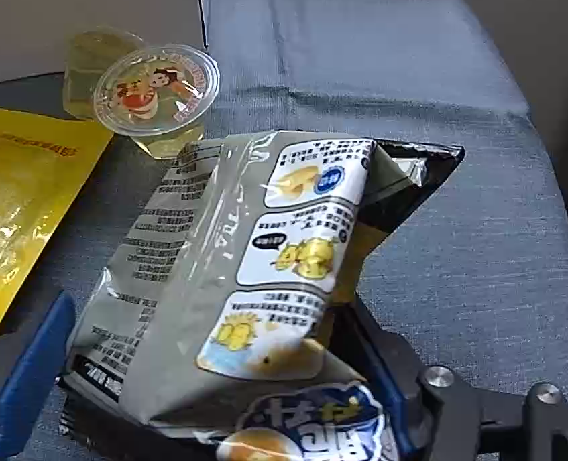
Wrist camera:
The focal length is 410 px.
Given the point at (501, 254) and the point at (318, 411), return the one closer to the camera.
The point at (318, 411)
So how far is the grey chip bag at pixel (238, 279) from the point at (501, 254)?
~4.5 inches
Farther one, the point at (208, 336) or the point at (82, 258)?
The point at (82, 258)
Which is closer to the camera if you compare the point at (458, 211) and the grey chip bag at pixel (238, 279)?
The grey chip bag at pixel (238, 279)
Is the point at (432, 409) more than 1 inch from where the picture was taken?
Yes
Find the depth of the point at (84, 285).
~5.2 inches
